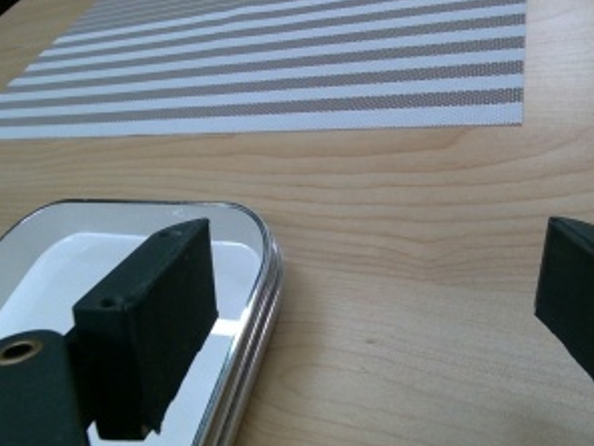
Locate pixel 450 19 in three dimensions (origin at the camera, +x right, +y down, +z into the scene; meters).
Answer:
(0.095, -0.126, 0.259)

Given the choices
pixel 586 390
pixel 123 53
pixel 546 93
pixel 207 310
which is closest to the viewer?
pixel 207 310

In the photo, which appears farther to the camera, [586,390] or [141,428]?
[586,390]

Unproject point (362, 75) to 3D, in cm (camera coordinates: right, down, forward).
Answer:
(3.9, -8.8, 25.6)

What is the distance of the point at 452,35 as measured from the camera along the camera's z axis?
0.250 meters

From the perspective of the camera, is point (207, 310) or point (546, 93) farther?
point (546, 93)

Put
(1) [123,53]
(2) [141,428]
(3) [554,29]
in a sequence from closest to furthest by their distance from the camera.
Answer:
(2) [141,428]
(3) [554,29]
(1) [123,53]

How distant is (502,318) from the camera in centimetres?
14.6

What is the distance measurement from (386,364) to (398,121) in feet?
0.414

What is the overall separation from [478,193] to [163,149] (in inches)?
7.58

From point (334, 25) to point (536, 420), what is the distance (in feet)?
0.885

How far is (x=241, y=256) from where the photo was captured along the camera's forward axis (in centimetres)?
19.0

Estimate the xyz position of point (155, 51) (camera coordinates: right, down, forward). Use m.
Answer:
(-0.117, -0.143, 0.373)

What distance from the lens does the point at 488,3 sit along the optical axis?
0.841 ft

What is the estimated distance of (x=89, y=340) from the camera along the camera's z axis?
0.069m

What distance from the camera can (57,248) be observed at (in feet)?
0.779

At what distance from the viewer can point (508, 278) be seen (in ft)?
0.502

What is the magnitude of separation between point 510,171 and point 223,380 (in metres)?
0.141

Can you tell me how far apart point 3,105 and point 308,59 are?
0.965ft

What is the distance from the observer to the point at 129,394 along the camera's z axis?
71 millimetres

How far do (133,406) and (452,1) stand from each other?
29.2cm

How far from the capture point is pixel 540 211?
163 millimetres

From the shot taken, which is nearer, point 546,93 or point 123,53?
point 546,93
